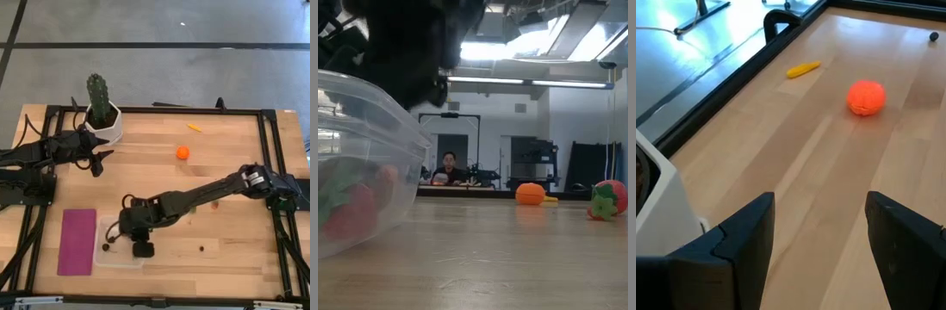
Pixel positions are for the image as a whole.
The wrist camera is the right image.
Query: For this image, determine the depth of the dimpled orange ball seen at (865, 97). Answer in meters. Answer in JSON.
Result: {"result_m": 0.367}
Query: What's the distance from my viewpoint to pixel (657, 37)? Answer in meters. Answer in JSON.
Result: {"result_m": 2.453}
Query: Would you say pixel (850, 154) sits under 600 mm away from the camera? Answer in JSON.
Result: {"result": true}
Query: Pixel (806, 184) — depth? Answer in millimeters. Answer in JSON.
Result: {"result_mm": 312}
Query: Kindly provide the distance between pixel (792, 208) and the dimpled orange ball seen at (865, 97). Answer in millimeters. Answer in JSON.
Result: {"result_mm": 180}
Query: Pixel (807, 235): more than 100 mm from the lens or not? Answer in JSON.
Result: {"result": true}
